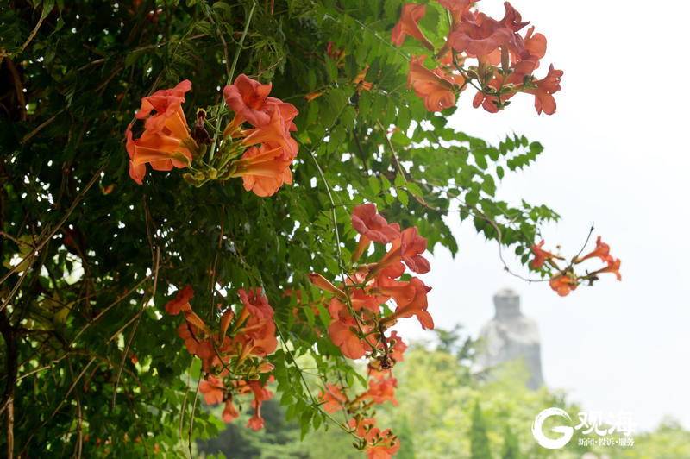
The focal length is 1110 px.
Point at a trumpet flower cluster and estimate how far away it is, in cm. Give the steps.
Location: (237, 143)
Endpoints: (125, 135), (294, 140)
Span in pixels = √((294 - 125)² + (140 - 135)²) = 169 px
Real span ≈ 16.4 cm
Depth = focal length × real span / span in pixels = 1110 × 16.4 / 169 = 107.7 cm
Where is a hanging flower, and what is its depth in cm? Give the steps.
Location: (433, 84)
Endpoints: (410, 66), (454, 101)
Span in pixels = √((454 - 410)² + (101 - 66)²) = 56 px
Real span ≈ 6.9 cm
Depth = focal length × real span / span in pixels = 1110 × 6.9 / 56 = 136.8 cm
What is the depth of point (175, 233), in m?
1.570
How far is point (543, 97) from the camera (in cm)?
129.3
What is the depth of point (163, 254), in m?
1.591
